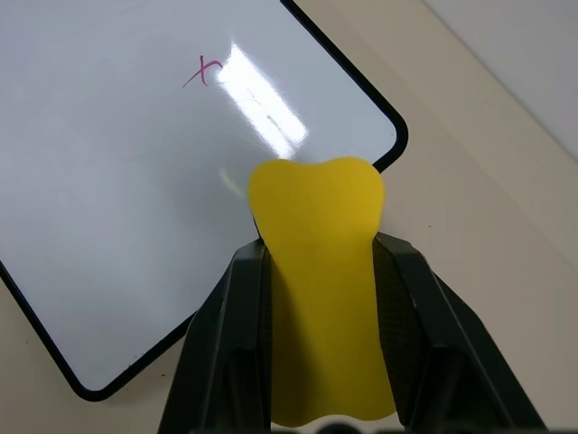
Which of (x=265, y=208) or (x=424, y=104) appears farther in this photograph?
(x=424, y=104)

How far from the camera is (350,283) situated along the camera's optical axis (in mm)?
90

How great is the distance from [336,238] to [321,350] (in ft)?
0.092

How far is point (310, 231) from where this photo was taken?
9.3cm

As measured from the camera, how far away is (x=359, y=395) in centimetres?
8.6

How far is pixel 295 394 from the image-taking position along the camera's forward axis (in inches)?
3.38

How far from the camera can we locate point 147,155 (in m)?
0.164

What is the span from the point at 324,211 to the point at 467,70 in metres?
0.185

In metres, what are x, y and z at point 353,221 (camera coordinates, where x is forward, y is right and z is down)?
(0.095, 0.018, 0.001)

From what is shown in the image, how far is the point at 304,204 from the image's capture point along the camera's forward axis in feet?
0.310

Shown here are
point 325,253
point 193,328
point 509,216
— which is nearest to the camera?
point 193,328

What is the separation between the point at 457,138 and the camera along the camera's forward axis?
0.211 metres

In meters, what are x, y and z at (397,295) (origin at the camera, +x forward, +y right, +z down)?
(0.074, 0.024, 0.016)

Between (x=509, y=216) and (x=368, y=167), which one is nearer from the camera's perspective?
(x=368, y=167)

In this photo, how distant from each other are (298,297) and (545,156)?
0.208 metres

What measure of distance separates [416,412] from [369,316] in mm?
25

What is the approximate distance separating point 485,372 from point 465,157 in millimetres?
179

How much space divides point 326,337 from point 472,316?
0.034m

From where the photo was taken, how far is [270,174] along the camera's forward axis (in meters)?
0.097

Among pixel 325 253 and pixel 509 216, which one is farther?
pixel 509 216

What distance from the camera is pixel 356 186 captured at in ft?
0.320

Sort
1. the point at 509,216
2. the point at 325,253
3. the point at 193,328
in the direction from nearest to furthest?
the point at 193,328 → the point at 325,253 → the point at 509,216

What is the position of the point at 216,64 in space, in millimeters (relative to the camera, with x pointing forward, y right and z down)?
(163, -31, -70)
